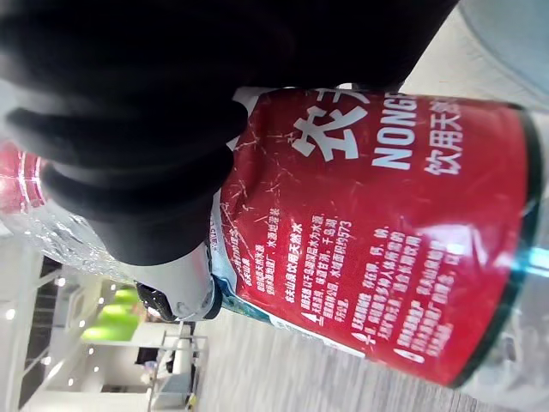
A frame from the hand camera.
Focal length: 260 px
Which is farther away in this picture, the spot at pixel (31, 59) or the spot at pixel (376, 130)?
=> the spot at pixel (376, 130)
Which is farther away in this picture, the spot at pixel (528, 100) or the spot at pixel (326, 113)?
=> the spot at pixel (528, 100)
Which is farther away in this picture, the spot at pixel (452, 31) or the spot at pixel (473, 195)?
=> the spot at pixel (452, 31)
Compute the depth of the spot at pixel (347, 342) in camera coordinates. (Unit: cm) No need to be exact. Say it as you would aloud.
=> seven centimetres
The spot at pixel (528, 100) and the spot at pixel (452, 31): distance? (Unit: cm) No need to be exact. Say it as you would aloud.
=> thirteen centimetres
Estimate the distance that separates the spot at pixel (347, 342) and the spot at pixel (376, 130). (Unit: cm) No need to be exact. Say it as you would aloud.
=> five centimetres
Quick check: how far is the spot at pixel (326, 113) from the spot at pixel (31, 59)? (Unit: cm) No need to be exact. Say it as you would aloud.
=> six centimetres
